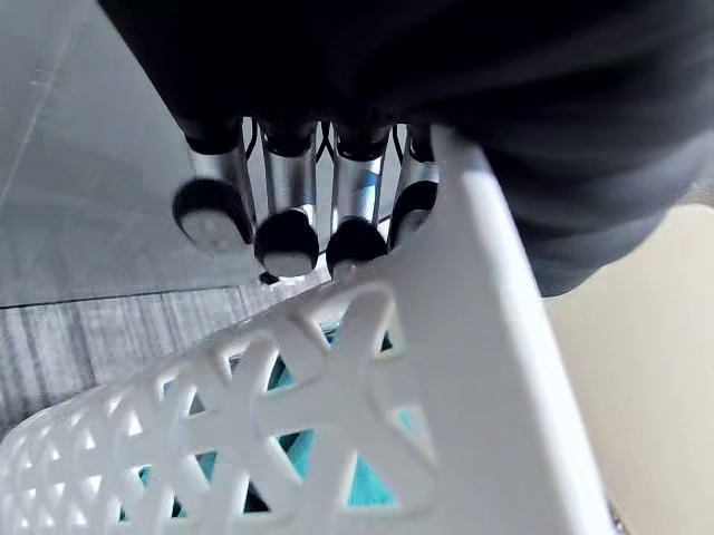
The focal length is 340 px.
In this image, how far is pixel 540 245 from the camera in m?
0.075

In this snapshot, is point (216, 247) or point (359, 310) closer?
point (359, 310)

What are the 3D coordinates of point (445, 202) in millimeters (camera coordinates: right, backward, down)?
(15, -65, -14)

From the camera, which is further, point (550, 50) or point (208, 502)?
point (208, 502)

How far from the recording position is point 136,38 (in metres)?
0.066

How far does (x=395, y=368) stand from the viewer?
71mm

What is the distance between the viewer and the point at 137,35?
6.5cm

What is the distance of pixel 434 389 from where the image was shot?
65 millimetres

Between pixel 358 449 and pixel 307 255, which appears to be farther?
pixel 307 255

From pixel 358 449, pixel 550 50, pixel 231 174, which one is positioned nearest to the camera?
pixel 550 50

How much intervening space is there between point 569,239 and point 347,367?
2.19 inches

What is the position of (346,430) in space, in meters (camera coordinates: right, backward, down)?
(-0.004, -0.073, 0.033)

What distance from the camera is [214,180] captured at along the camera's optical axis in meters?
0.098

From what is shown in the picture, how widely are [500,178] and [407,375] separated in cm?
4.2

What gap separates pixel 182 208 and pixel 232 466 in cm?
7.2

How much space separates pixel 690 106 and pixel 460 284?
42 millimetres

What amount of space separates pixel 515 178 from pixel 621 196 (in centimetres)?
1.9

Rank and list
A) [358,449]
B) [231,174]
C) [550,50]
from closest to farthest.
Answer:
[550,50], [358,449], [231,174]

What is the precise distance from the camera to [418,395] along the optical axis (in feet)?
0.218

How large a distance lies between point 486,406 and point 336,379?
0.110 feet

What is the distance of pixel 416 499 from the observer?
0.203ft

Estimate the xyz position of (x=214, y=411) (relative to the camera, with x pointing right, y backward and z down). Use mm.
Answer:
(-43, -95, 38)

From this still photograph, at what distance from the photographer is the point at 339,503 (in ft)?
0.224
